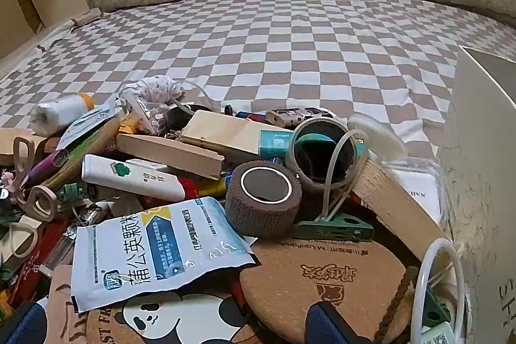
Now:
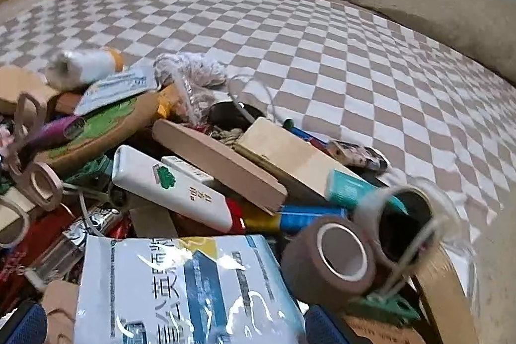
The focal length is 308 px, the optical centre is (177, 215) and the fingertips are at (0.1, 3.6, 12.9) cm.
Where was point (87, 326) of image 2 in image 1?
[79, 282]
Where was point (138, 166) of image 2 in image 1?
[99, 165]
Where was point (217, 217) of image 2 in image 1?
[170, 190]
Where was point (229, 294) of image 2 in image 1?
[181, 239]
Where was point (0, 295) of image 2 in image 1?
[22, 294]
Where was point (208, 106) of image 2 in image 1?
[163, 116]
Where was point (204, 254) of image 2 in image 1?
[161, 217]
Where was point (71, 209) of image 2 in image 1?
[66, 216]
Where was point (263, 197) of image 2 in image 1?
[205, 168]
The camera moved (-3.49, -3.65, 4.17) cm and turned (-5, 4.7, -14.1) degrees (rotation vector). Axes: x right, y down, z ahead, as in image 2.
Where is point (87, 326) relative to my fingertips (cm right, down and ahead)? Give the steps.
Match in image 1: (79, 282)
Lens distortion: noticeable, but triangulation still works here
With the camera's turn undone = (79, 282) rotated by (5, -4.7, 14.1) degrees = (41, 227)
Disparity in y = 227 - 326 = -99 px
Pixels from centre = 227 - 215 = 12 px
Depth = (focal length × move down - pixels from centre × move ahead) / disparity = (308 × (-3.65) - 12 × 4.17) / (-99) = (-1124.2 - 50.04) / (-99) = -1174.24 / (-99) = 11.9 cm
Right of the camera ≈ -3.7 cm
Down from the camera ≈ 4.6 cm
From the fingertips = (right, down, depth) - fingertips = (-3.7, 4.6, 11.9) - (0.1, 3.6, 12.9) = (-3.8, 1.0, -1.0) cm
Between the fingers? maybe
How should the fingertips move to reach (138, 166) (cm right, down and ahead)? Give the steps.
Match in image 1: (99, 165)
Lens distortion: small
With the camera's turn undone = (99, 165) rotated by (5, -4.7, 14.1) degrees = (88, 114)
Disparity in y = 114 - 166 = -52 px
Pixels from centre = 114 - 215 = -101 px
Depth = (focal length × move down - pixels from centre × move ahead) / disparity = (308 × (-3.65) - (-101) × 4.17) / (-52) = (-1124.2 - (-421.17)) / (-52) = -703.03 / (-52) = 13.5 cm
Right of the camera = (x - centre x) × depth / focal length = (138 - 177) × 13.5 / 308 = -1.7 cm
Down from the camera = (y - centre y) × depth / focal length = (166 - 215) × 13.5 / 308 = -2.1 cm
From the fingertips = (right, down, depth) - fingertips = (-1.7, -2.1, 13.5) - (0.1, 3.6, 12.9) = (-1.8, -5.7, 0.6) cm
Between the fingers? no
